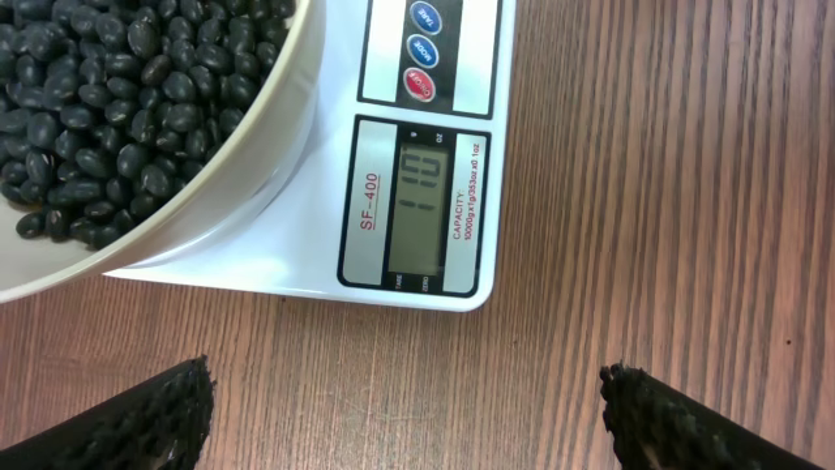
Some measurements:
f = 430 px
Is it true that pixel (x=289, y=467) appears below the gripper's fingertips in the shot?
Yes.

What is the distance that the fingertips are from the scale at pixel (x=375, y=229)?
Close to 82 mm.

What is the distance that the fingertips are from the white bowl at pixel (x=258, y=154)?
Close to 65 mm.

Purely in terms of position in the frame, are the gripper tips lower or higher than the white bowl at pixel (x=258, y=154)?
In the frame, the gripper tips appear lower than the white bowl at pixel (x=258, y=154).

